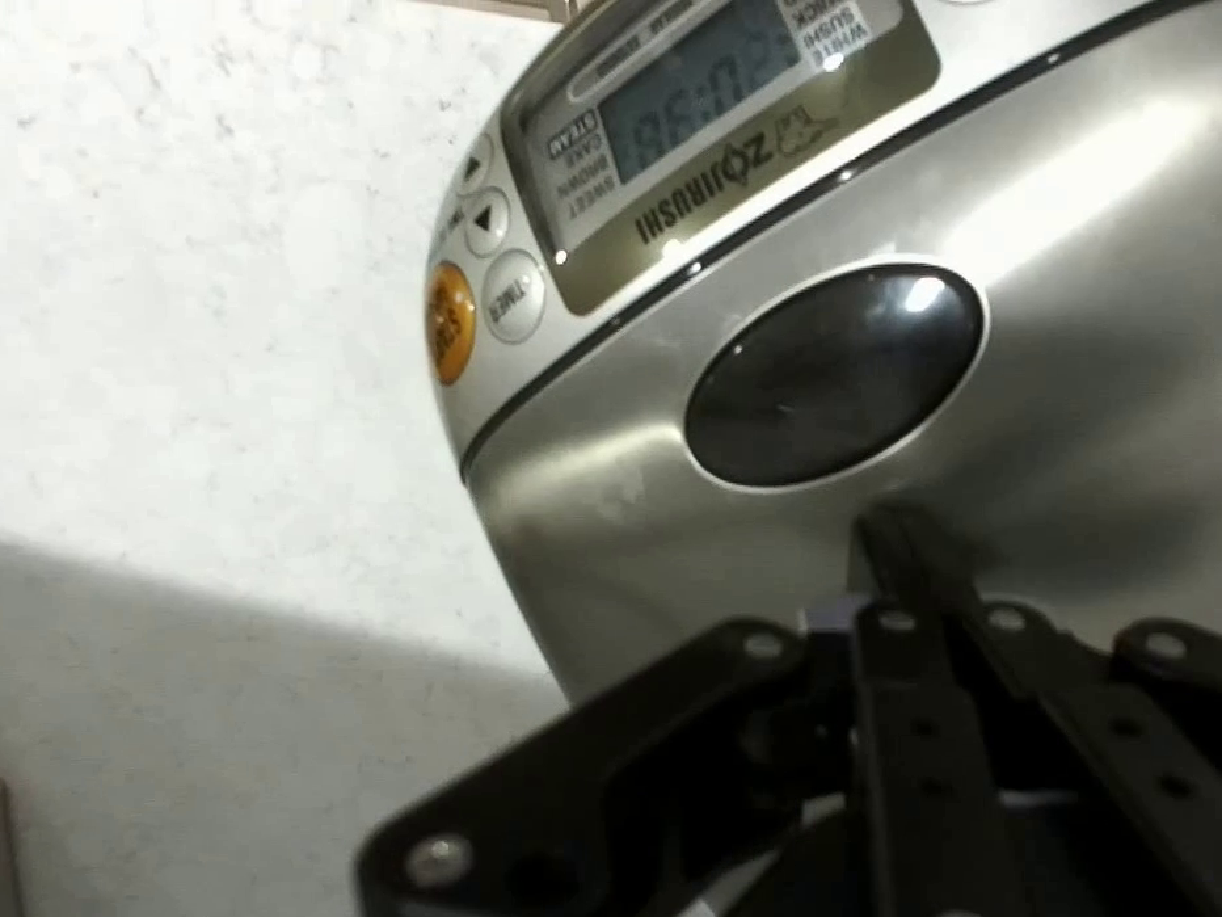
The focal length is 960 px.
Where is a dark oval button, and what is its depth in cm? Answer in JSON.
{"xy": [842, 369], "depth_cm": 17.1}
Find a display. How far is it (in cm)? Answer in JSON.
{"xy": [737, 50], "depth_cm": 18.7}
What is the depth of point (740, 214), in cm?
17.6
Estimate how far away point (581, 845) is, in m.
0.09
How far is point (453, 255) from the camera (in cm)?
21.5
